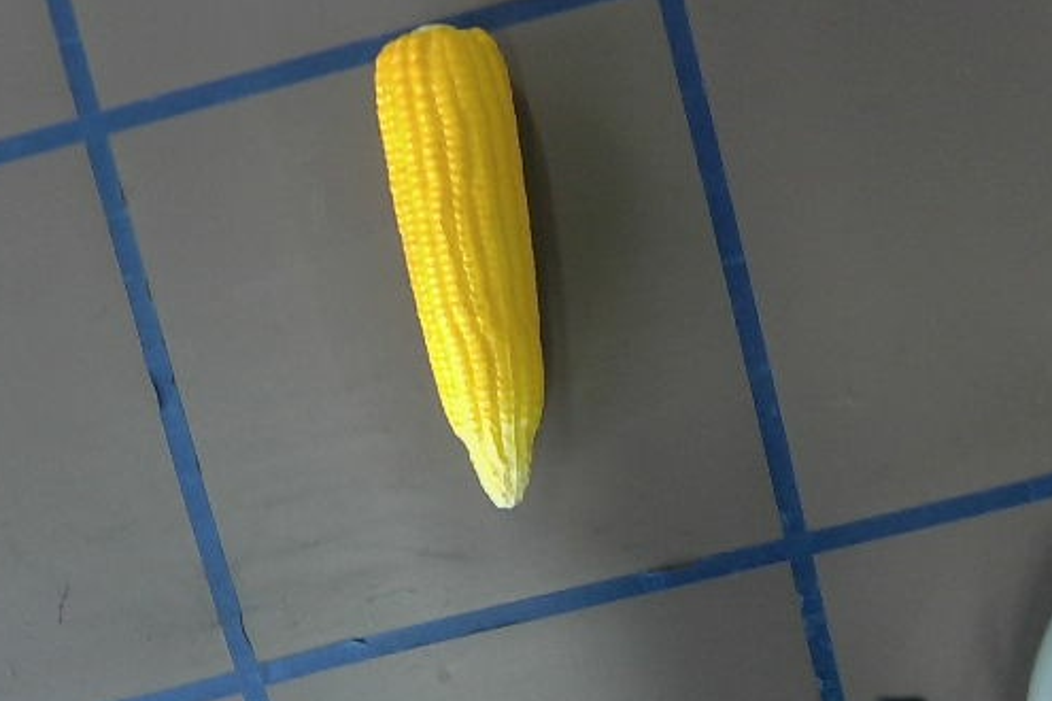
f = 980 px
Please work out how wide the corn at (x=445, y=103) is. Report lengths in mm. 48 mm
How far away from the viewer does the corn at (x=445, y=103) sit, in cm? 36.0 cm
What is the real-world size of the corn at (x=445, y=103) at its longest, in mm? 184 mm
